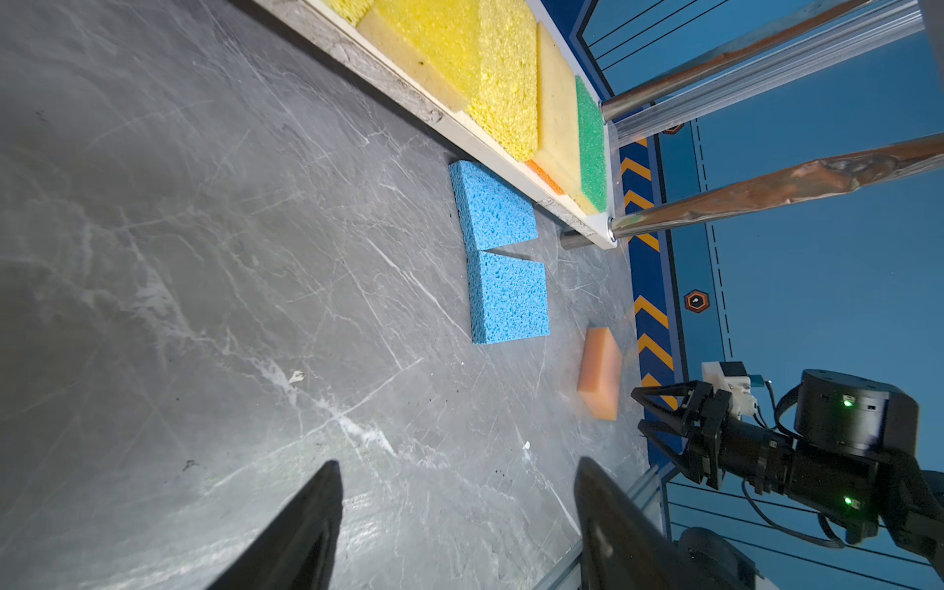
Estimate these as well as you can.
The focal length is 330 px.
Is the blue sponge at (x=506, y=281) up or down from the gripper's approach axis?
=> down
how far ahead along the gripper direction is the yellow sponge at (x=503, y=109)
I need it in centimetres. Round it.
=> roughly 18 centimetres
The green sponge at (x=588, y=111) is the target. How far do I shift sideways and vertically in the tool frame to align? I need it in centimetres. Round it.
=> right 14 centimetres / up 9 centimetres
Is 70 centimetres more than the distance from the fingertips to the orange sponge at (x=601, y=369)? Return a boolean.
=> true
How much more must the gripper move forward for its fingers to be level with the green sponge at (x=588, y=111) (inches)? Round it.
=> roughly 13 inches
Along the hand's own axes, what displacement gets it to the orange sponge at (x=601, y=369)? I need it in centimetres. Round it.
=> right 20 centimetres / down 21 centimetres / forward 30 centimetres
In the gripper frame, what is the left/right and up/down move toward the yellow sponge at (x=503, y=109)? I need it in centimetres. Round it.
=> right 3 centimetres / up 9 centimetres
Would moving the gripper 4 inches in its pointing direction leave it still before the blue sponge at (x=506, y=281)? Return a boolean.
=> true
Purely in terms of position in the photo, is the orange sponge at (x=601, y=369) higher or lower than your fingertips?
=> higher
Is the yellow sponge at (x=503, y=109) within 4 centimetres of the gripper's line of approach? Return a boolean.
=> false
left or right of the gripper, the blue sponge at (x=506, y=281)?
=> right
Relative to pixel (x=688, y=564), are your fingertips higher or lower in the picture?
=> higher
